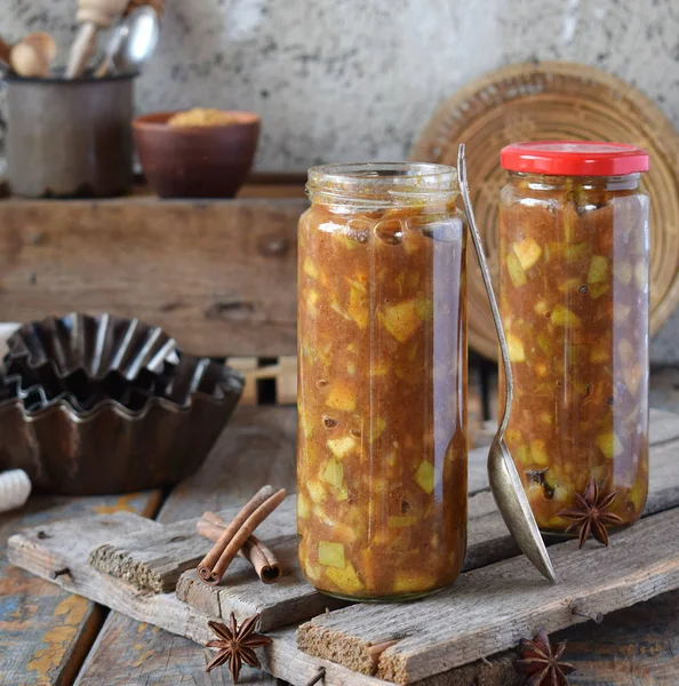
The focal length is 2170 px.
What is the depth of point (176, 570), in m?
0.93
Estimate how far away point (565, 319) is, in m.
0.93
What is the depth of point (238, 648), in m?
0.86
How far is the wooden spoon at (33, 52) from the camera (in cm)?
132.3
